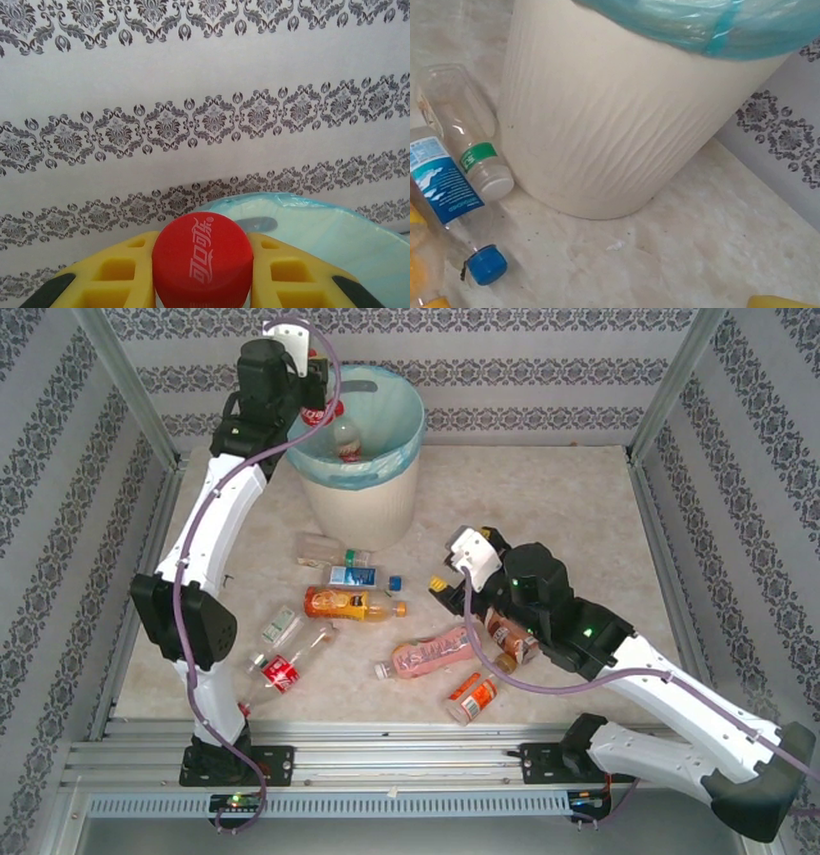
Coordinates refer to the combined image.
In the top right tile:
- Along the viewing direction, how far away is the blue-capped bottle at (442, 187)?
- 349 mm
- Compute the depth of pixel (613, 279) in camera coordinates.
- 426 mm
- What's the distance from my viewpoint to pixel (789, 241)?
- 570 mm
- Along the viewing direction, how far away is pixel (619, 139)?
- 355 mm
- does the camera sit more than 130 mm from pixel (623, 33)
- Yes
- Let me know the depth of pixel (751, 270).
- 511 mm
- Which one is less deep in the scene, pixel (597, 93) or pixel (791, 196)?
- Pixel (597, 93)
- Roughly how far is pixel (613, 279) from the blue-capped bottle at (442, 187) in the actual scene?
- 196 mm
